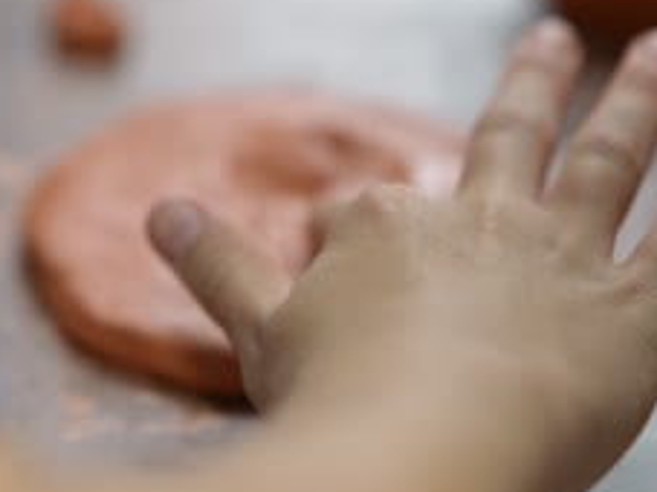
> What distance is the flattened clay disc from the camera at in mm? Reply in plain English.
Measured from the camera, the flattened clay disc is 864 mm away.
